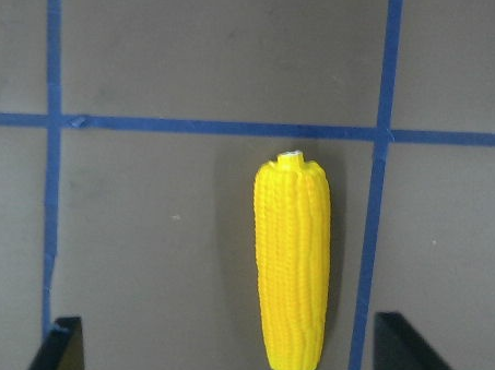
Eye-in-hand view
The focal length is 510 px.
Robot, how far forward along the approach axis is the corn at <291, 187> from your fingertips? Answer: 0.170 m
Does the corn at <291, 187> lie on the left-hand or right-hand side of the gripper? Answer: Right
